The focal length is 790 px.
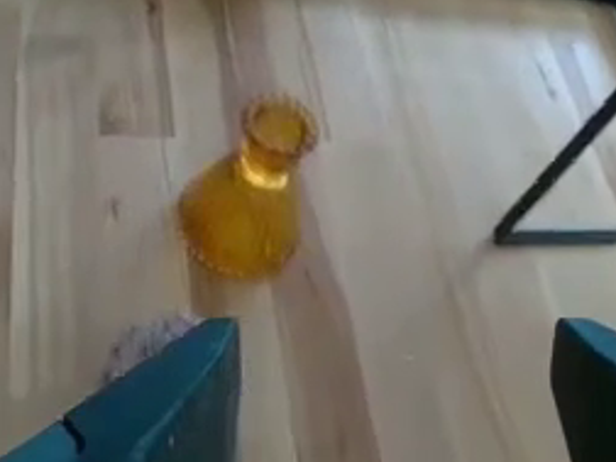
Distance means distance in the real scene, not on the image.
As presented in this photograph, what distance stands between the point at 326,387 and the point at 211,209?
111 mm

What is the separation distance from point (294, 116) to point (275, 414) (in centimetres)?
14.8

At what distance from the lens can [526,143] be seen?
0.559 metres

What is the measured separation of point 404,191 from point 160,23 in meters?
0.191

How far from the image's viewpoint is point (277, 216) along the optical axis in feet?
1.397

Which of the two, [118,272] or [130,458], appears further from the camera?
[118,272]

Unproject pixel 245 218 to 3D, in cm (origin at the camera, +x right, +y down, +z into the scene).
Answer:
(-3.2, -0.7, 41.9)

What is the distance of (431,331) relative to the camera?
0.452 m

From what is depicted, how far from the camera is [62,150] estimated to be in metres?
0.440

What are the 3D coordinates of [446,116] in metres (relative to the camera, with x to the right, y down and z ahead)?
(0.097, -0.080, 0.549)

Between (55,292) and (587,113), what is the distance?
41.3 cm

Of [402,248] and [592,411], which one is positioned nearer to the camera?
[592,411]

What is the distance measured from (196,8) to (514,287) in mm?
276

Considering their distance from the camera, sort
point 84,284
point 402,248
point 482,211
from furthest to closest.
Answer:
point 482,211
point 402,248
point 84,284

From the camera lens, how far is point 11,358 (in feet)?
1.224

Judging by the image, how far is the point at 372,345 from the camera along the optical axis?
43.6 cm

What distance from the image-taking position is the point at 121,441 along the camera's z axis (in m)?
0.071

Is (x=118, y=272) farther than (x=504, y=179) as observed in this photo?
No

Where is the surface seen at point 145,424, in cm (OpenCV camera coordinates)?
(-1.5, 1.8, 7.4)

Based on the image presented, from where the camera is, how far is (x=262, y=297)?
0.431 metres

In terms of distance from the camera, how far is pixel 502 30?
620 millimetres

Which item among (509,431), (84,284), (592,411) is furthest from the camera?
(509,431)

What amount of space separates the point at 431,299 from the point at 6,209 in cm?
23.9
